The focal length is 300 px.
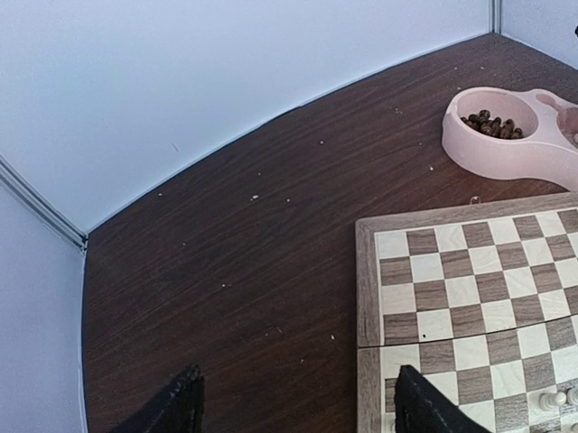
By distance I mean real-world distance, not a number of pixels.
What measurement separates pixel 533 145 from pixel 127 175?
0.676 meters

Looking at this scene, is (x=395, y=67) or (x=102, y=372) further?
(x=395, y=67)

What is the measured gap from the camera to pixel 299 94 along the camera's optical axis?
1.866 feet

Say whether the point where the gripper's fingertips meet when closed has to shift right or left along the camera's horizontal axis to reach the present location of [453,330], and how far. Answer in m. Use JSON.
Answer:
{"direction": "right", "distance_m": 0.135}

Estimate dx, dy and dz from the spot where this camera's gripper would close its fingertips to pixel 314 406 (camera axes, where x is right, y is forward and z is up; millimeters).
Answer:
(15, 158, -117)

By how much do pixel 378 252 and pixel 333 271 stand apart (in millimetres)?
58

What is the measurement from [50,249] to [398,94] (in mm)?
739

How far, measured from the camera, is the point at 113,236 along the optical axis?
50.4cm

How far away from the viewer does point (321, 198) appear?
40.1 centimetres

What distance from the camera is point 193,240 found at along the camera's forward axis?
428mm

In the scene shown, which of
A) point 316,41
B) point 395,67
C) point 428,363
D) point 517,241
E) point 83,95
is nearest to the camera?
point 428,363

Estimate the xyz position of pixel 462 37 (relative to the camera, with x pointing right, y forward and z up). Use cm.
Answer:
(42.0, 59.2, 47.7)

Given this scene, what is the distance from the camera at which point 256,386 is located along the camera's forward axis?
27.7 centimetres

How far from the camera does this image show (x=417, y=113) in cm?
45.1

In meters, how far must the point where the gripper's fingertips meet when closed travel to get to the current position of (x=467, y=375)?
0.191

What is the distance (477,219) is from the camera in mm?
285

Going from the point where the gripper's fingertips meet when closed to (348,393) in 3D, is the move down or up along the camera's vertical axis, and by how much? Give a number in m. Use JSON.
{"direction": "down", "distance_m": 0.102}

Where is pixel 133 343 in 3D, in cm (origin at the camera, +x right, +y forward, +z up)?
(-22.2, 35.1, -16.0)

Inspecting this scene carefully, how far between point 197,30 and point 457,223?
48.3cm

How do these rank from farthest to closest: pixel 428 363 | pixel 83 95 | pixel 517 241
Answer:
pixel 83 95 → pixel 517 241 → pixel 428 363

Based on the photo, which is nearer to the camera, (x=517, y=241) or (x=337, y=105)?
(x=517, y=241)

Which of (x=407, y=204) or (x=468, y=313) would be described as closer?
(x=468, y=313)

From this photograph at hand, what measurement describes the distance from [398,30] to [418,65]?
0.092 m

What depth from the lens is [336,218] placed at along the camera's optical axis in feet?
1.227

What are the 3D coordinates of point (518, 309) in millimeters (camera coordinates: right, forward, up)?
(200, 217, -76)

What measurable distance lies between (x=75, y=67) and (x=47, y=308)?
0.416 m

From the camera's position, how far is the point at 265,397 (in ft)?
0.880
